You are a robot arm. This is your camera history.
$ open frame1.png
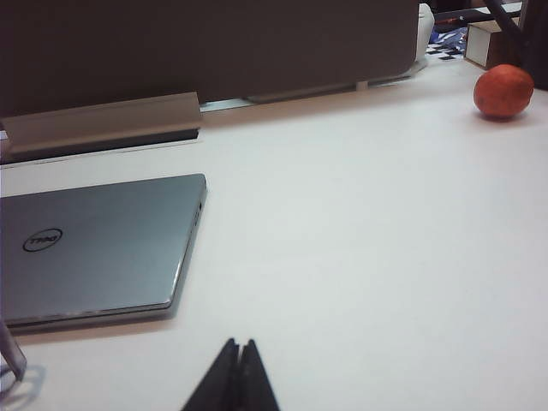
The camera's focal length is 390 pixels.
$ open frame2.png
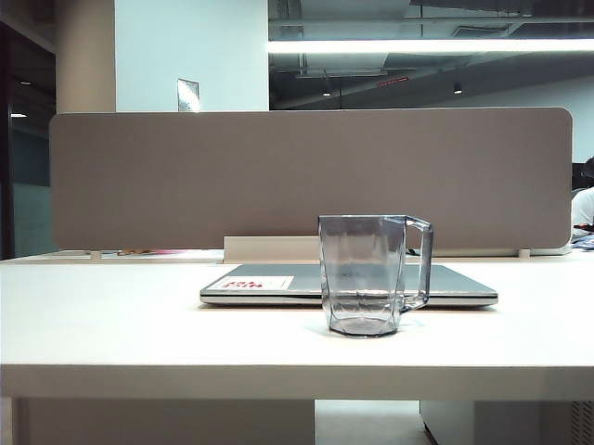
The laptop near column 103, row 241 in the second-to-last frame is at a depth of 407 millimeters.
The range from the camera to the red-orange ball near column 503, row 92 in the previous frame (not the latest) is 558 millimeters.
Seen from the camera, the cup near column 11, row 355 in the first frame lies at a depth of 267 millimeters.
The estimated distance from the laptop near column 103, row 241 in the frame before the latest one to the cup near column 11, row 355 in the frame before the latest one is 154 millimeters.
